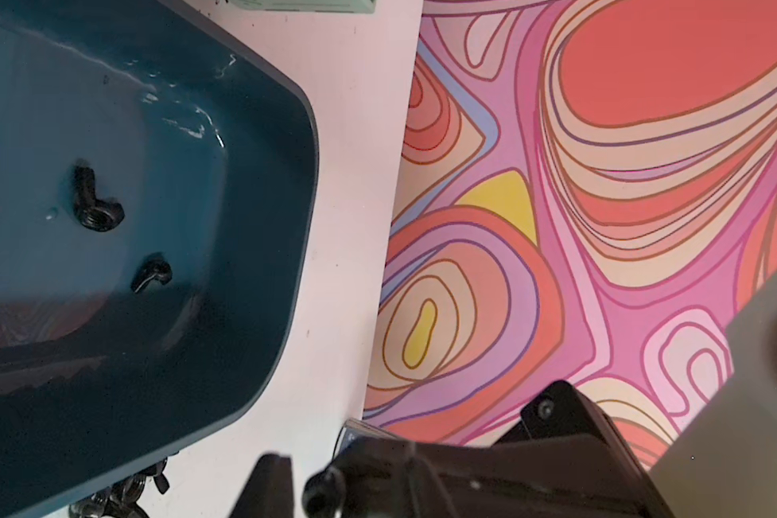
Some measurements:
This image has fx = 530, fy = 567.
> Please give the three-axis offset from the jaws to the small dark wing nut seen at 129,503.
Roughly 117 millimeters left, 189 millimeters down and 124 millimeters forward.
